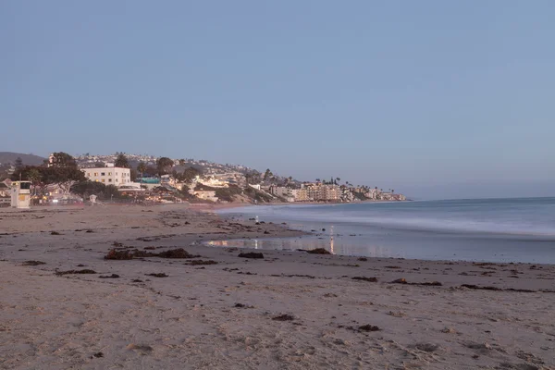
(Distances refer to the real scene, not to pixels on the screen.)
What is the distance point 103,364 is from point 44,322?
192cm

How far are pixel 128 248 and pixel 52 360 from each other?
519 inches

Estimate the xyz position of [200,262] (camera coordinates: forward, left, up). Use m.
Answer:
(13.11, 2.19, -2.19)

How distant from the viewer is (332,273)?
38.4 feet

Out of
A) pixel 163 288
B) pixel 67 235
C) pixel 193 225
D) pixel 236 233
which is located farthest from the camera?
pixel 193 225

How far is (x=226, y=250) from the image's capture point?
17516mm

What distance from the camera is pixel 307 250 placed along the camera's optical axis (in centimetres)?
1872

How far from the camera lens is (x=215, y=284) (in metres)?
9.23

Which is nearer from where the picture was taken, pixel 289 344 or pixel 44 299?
pixel 289 344

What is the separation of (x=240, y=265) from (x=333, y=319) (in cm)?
695

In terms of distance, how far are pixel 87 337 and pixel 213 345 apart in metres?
1.47

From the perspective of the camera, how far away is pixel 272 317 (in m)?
6.42

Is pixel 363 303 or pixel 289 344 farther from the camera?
pixel 363 303

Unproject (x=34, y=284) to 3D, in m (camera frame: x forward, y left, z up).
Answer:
(8.48, 4.46, -1.83)

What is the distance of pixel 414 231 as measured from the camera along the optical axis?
32938 millimetres

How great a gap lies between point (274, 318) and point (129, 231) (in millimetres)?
20847

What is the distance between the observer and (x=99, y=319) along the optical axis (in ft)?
19.9

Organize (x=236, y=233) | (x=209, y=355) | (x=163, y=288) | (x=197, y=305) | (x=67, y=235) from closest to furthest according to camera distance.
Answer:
(x=209, y=355) < (x=197, y=305) < (x=163, y=288) < (x=67, y=235) < (x=236, y=233)

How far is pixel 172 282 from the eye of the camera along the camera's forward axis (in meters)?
9.34

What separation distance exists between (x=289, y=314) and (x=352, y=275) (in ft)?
16.7

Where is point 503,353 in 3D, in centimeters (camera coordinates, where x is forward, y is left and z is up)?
(489, -240, -179)

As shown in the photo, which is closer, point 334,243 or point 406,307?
point 406,307

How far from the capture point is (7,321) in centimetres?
583
